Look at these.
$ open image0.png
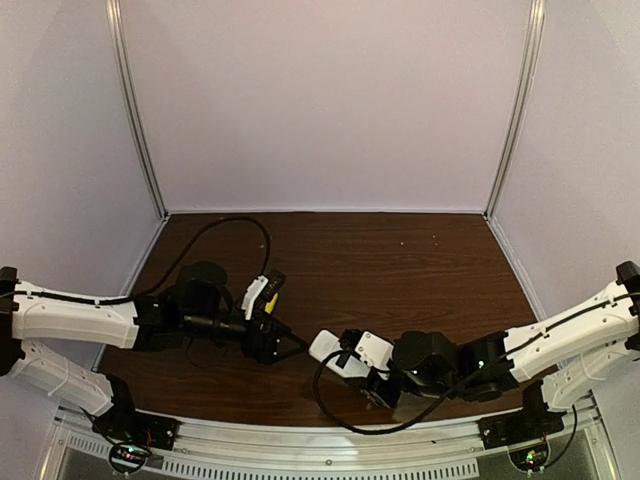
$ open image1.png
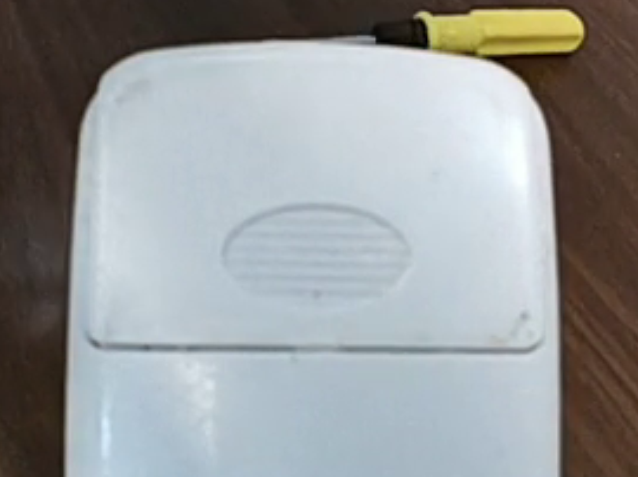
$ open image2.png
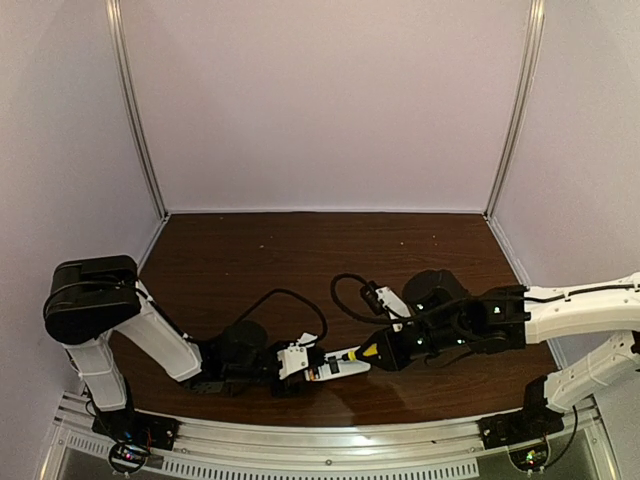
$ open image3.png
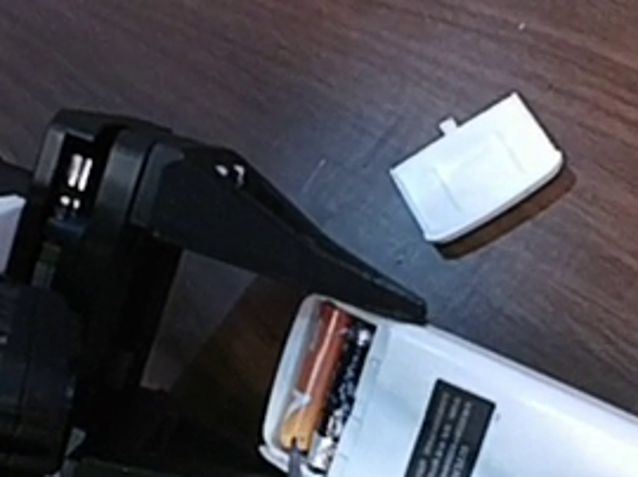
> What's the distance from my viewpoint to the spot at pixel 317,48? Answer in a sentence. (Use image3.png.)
The range from the camera to the spot at pixel 317,48 is 11.8 inches.
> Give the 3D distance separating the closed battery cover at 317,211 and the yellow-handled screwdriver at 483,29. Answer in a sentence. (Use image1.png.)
A straight line from the closed battery cover at 317,211 to the yellow-handled screwdriver at 483,29 would be 10.0 inches long.
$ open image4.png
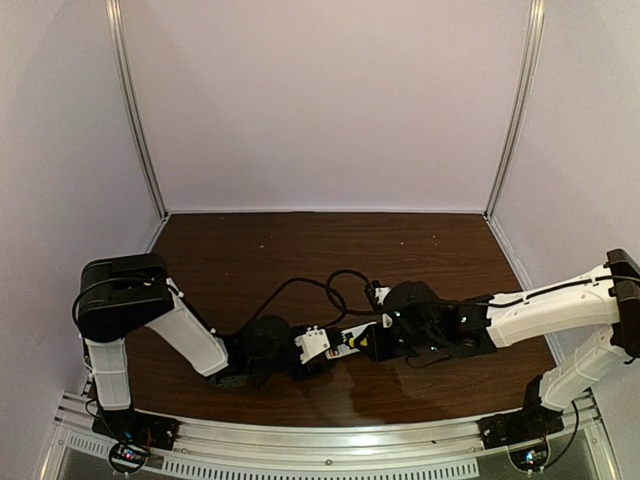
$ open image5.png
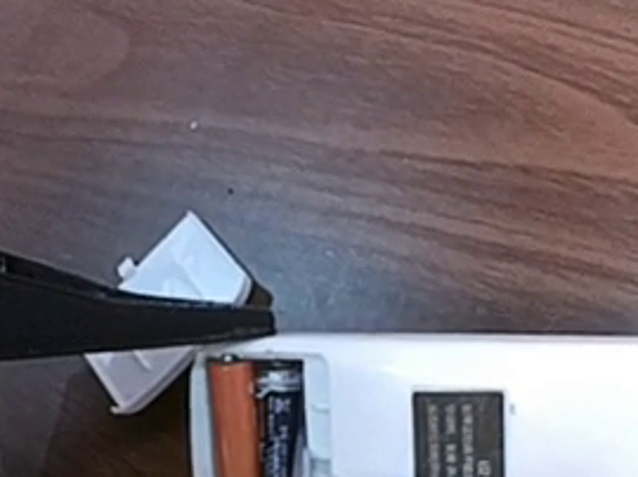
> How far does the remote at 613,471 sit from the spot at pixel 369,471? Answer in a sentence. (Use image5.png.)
The distance separating the spot at pixel 369,471 and the remote at 613,471 is roughly 1.8 inches.
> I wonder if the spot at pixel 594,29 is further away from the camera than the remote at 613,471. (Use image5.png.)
yes
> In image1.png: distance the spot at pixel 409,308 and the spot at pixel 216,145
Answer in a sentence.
The distance of the spot at pixel 409,308 from the spot at pixel 216,145 is about 1.0 inches.
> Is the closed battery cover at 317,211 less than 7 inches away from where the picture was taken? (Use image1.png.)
yes
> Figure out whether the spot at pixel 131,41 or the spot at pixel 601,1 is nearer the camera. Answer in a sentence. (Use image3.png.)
Checking the spot at pixel 601,1 against the spot at pixel 131,41, the one with less depth is the spot at pixel 601,1.
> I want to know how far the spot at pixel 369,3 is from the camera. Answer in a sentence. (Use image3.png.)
Measured from the camera, the spot at pixel 369,3 is 11.7 inches away.
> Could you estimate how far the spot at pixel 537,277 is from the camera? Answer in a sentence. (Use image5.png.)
From the lens, the spot at pixel 537,277 is about 6.8 inches away.
